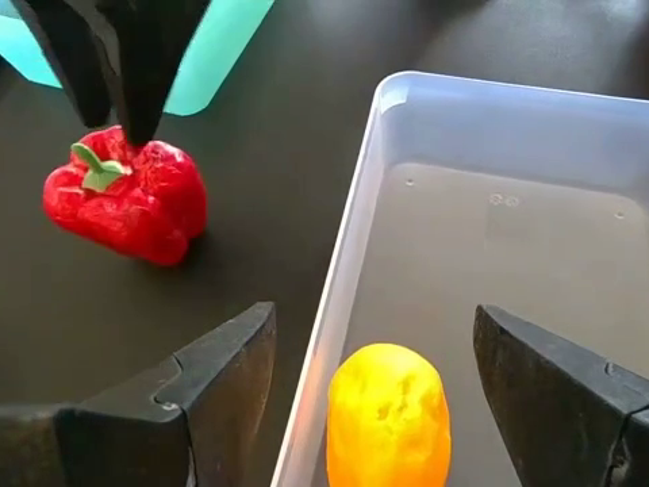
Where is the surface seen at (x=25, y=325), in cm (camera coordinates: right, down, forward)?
(-17.7, 4.9, 26.2)

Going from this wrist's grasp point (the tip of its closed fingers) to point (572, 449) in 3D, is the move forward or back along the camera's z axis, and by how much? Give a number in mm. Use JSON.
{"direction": "back", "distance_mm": 42}

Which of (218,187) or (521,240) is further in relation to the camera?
(218,187)

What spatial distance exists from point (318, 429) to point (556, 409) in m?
0.154

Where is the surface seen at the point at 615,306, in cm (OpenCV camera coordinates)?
(16.4, 3.5, 24.0)

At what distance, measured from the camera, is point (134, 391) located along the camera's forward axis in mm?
64

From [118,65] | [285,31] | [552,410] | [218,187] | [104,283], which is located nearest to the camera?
[552,410]

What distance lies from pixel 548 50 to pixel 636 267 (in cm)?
19.0

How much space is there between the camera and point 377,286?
0.257m

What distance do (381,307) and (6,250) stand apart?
0.804ft

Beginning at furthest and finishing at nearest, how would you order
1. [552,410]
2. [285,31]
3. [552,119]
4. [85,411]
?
[285,31] → [552,119] → [552,410] → [85,411]

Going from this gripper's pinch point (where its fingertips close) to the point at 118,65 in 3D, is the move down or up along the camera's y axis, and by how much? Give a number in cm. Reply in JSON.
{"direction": "up", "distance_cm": 9.1}

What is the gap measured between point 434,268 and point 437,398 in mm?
94

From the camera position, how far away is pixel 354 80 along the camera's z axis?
0.339 meters

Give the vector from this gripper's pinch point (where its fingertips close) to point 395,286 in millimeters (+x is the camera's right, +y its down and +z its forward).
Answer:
(28, 5, 147)

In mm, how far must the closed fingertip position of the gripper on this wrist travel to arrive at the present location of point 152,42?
144

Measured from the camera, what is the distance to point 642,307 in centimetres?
23.8

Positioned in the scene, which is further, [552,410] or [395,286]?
[395,286]

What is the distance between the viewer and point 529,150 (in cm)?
26.6

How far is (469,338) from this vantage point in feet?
0.781

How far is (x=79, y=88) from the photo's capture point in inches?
7.83

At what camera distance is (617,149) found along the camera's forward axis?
9.81 inches

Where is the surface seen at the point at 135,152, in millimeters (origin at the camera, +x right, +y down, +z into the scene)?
(-97, -47, 227)

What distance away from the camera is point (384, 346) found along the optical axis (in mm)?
204

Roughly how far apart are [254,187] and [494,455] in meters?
0.212

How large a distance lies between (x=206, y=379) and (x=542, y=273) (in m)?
0.236
